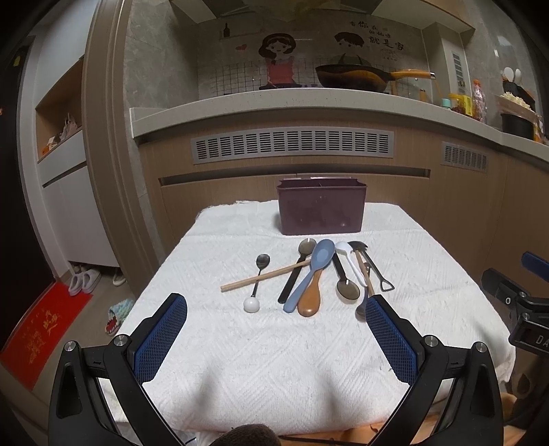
(1) what is distance of the white spoon at pixel column 350, row 262 to the camera
Answer in a sentence.
Solution: The picture puts the white spoon at pixel column 350, row 262 at a depth of 35.1 cm.
(2) Do you think the dark purple utensil box at pixel column 320, row 209 or the pan at pixel column 350, row 77 is closer to the camera? Answer in a sentence.
Solution: Of the dark purple utensil box at pixel column 320, row 209 and the pan at pixel column 350, row 77, the camera is closer to the dark purple utensil box.
(3) So is the blue spoon at pixel column 322, row 253 further from the camera than 60 cm, would you say?
Solution: no
(4) Of the two, the chopstick at pixel column 264, row 275 and the brown wooden spoon at pixel column 310, row 296, which one is farther back? Answer in a sentence.
Solution: When the chopstick at pixel column 264, row 275 and the brown wooden spoon at pixel column 310, row 296 are compared by camera distance, the farther is the chopstick.
